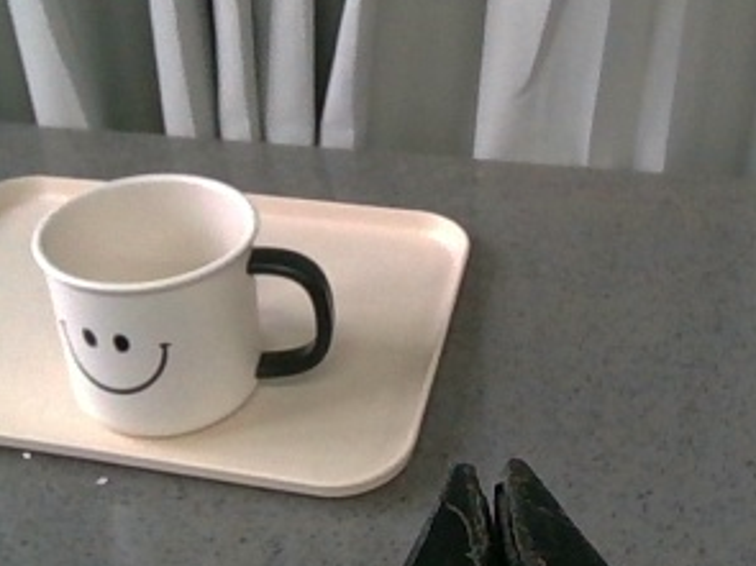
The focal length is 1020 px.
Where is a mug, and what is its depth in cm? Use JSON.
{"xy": [147, 257], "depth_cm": 47.0}
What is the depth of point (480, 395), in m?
0.477
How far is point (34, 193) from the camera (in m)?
0.633
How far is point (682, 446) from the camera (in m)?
0.447
